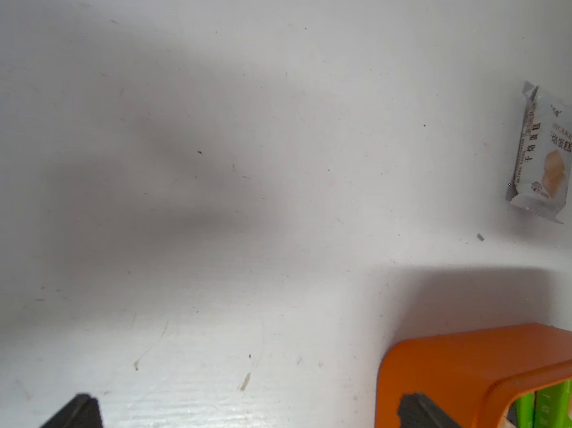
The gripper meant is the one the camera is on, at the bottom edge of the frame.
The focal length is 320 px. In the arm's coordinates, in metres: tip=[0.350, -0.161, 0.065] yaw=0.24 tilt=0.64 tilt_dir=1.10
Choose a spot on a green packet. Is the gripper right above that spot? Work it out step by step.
Green packet: pixel (565, 400)
Spot straight below the gripper: (199, 346)
Error right in the image ≈ 0.233 m
Error up in the image ≈ -0.058 m
Image right, in the arm's axes = (cos(yaw), sin(yaw)) = (cos(0.24), sin(0.24)) = (0.971, 0.238)
Image up, in the arm's axes = (-sin(yaw), cos(yaw)) = (-0.238, 0.971)
Move = error right × image right + error up × image up = 0.233 × (0.971, 0.238) + (-0.058) × (-0.238, 0.971) = (0.240, -0.001) m
Goal = tip + move = (0.350, -0.161) + (0.240, -0.001) = (0.590, -0.162) m
Length of the move = √(0.240² + (-0.001)²) = 0.240 m
Lined up (within 0.02 m)? 0.240 ≥ 0.02, so no
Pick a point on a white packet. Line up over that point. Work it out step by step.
White packet: pixel (537, 192)
Spot straight below the gripper: (199, 346)
Error right in the image ≈ 0.238 m
Error up in the image ≈ 0.071 m
Image right, in the arm's axes = (cos(yaw), sin(yaw)) = (cos(0.24), sin(0.24)) = (0.971, 0.238)
Image up, in the arm's axes = (-sin(yaw), cos(yaw)) = (-0.238, 0.971)
Move = error right × image right + error up × image up = 0.238 × (0.971, 0.238) + 0.071 × (-0.238, 0.971) = (0.214, 0.126) m
Goal = tip + move = (0.350, -0.161) + (0.214, 0.126) = (0.564, -0.035) m
Length of the move = √(0.214² + 0.126²) = 0.248 m
Lined up already (within 0.02 m)? 0.248 ≥ 0.02, so no
